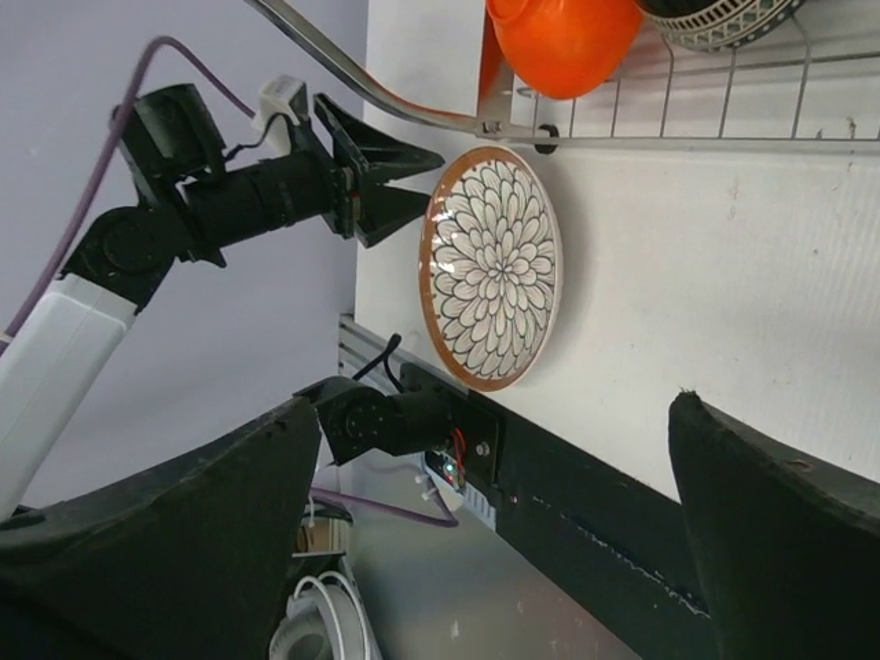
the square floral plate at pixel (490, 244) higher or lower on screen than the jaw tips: higher
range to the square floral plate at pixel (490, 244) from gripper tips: 388 millimeters
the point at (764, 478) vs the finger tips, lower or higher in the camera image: lower
